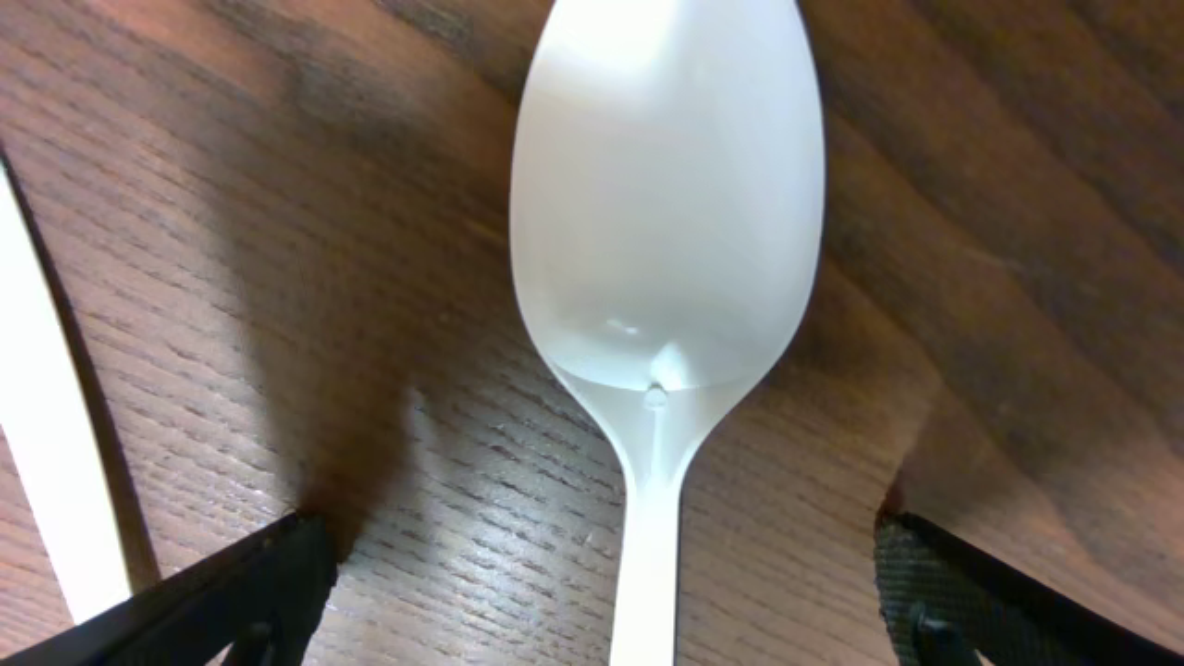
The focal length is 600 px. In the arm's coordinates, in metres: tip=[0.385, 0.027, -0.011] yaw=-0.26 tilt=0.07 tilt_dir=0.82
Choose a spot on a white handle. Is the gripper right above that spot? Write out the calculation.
White handle: pixel (648, 579)
Going straight down, the gripper lands at: (593, 532)
Offset right in the picture ≈ 0.009 m
Offset up in the picture ≈ -0.009 m
Picture right, in the arm's axes = (cos(yaw), sin(yaw)) = (cos(-0.26), sin(-0.26)) = (0.966, -0.257)
Picture up, in the arm's axes = (-sin(yaw), cos(yaw)) = (0.257, 0.966)
Move = offset right * picture right + offset up * picture up = 0.009 * (0.966, -0.257) + (-0.009) * (0.257, 0.966) = (0.006, -0.011) m
Goal = tip + move = (0.385, 0.027) + (0.006, -0.011) = (0.391, 0.016) m
Length of the move = sqrt(0.006^2 + (-0.011)^2) = 0.013 m
Lined up (within 0.02 m)? 0.013 < 0.02, so yes
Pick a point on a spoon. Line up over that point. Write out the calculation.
Spoon: pixel (668, 185)
Going straight down, the gripper lands at: (593, 532)
Offset right in the picture ≈ 0.008 m
Offset up in the picture ≈ 0.056 m
Picture right, in the arm's axes = (cos(yaw), sin(yaw)) = (cos(-0.26), sin(-0.26)) = (0.966, -0.257)
Picture up, in the arm's axes = (-sin(yaw), cos(yaw)) = (0.257, 0.966)
Move = offset right * picture right + offset up * picture up = 0.008 * (0.966, -0.257) + 0.056 * (0.257, 0.966) = (0.022, 0.052) m
Goal = tip + move = (0.385, 0.027) + (0.022, 0.052) = (0.407, 0.079) m
Length of the move = sqrt(0.022^2 + 0.052^2) = 0.056 m
Lined up before moving (within 0.02 m)? 0.056 >= 0.02, so no
